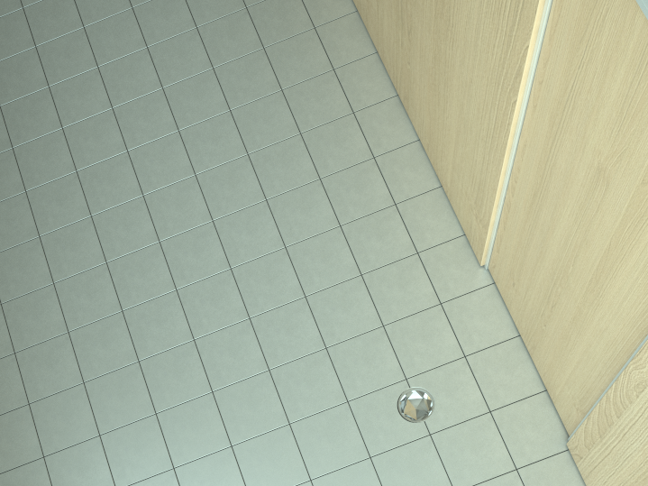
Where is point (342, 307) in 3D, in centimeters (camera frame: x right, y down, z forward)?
(10, 34, 419)

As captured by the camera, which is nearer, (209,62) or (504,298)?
(504,298)

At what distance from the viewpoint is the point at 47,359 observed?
165 inches

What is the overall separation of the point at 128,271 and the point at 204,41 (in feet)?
5.11

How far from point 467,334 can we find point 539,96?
1374 mm

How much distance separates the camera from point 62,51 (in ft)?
17.2

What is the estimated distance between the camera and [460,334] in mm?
4049

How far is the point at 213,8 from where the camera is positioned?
5.29 metres

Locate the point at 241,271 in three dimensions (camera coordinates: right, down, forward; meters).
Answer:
(-0.46, 0.16, 4.36)

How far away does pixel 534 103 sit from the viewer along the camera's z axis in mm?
3113

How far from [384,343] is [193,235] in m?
1.26

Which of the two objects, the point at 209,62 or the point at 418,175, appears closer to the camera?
the point at 418,175

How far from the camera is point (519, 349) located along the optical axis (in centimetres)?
398

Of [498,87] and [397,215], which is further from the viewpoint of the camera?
[397,215]

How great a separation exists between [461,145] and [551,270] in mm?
862

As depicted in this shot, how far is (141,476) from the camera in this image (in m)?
3.80

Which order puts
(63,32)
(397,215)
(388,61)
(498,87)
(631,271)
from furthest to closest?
(63,32)
(388,61)
(397,215)
(498,87)
(631,271)

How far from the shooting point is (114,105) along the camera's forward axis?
500 cm

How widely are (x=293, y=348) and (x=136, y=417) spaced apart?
0.91 m

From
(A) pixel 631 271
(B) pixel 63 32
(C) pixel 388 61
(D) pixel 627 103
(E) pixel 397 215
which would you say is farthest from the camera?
(B) pixel 63 32

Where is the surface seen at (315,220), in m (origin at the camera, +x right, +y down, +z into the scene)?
(-0.05, -0.11, 4.48)

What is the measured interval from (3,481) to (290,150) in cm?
245

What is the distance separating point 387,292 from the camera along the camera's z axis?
4208 millimetres
